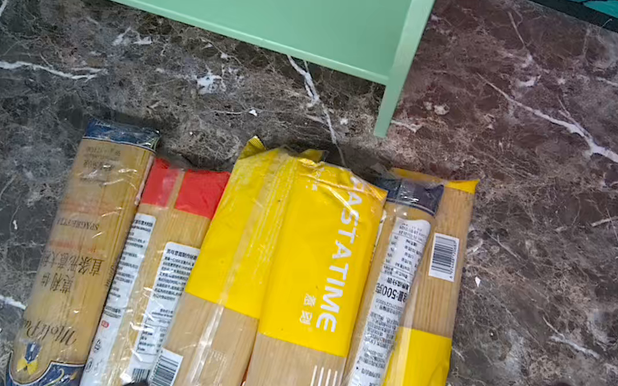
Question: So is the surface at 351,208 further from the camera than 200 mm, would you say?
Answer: Yep.

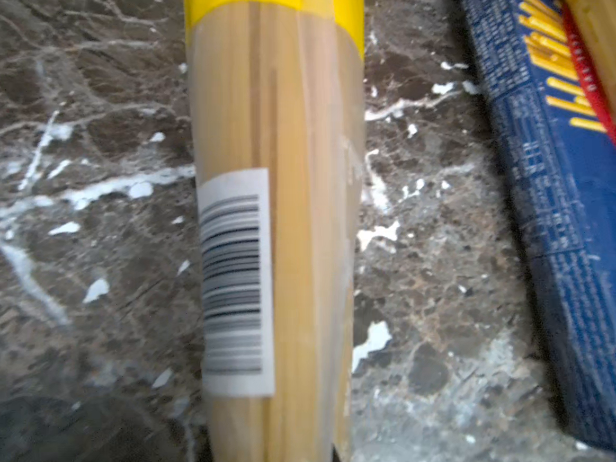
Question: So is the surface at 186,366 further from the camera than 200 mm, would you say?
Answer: Nope.

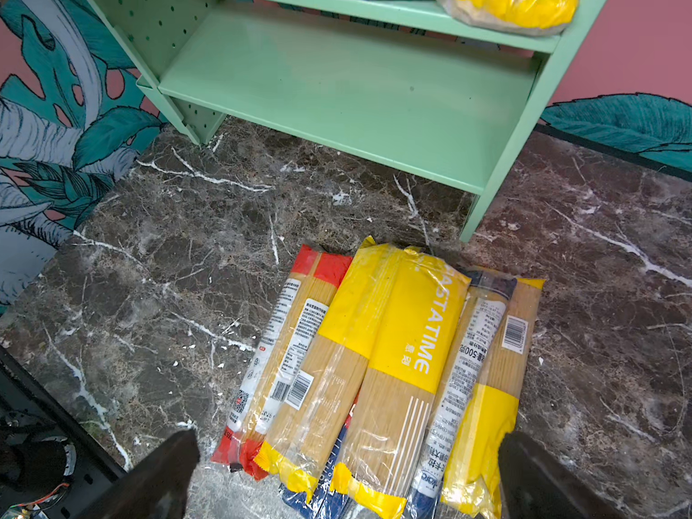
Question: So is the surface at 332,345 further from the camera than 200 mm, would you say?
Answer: Yep.

